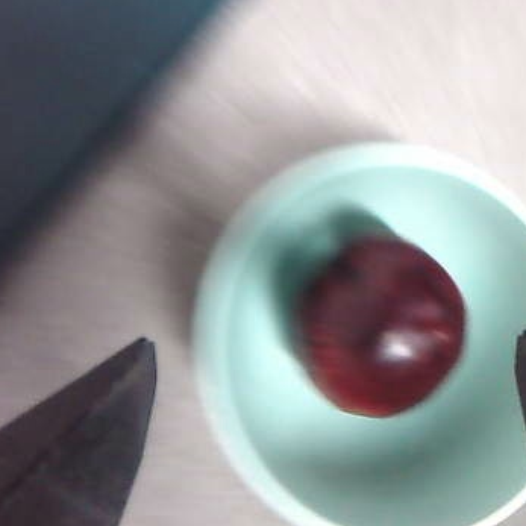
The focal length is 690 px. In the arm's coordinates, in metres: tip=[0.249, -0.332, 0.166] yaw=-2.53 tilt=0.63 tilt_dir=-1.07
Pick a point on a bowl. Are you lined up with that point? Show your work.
Bowl: at (426, 476)
Spot straight below the gripper: (317, 364)
Offset right in the image ≈ 0.039 m
Offset up in the image ≈ -0.036 m
Image right, in the arm's axes = (cos(yaw), sin(yaw)) = (cos(-2.53), sin(-2.53)) = (-0.819, -0.574)
Image up, in the arm's axes = (-sin(yaw), cos(yaw)) = (0.574, -0.819)
Move = offset right × image right + offset up × image up = 0.039 × (-0.819, -0.574) + (-0.036) × (0.574, -0.819) = (-0.053, 0.007) m
Target = tip + move = (0.249, -0.332) + (-0.053, 0.007) = (0.196, -0.325) m
Length of the move = √((-0.053)² + 0.007²) = 0.053 m
Lined up (within 0.02 m)? 0.053 ≥ 0.02, so no
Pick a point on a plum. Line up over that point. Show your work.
Plum: at (382, 309)
Spot straight below the gripper: (317, 364)
Offset right in the image ≈ 0.019 m
Offset up in the image ≈ 0.017 m
Image right, in the arm's axes = (cos(yaw), sin(yaw)) = (cos(-2.53), sin(-2.53)) = (-0.819, -0.574)
Image up, in the arm's axes = (-sin(yaw), cos(yaw)) = (0.574, -0.819)
Move = offset right × image right + offset up × image up = 0.019 × (-0.819, -0.574) + 0.017 × (0.574, -0.819) = (-0.006, -0.025) m
Target = tip + move = (0.249, -0.332) + (-0.006, -0.025) = (0.243, -0.357) m
Length of the move = √((-0.006)² + (-0.025)²) = 0.026 m
Lined up to begin with (within 0.02 m)? 0.026 ≥ 0.02, so no
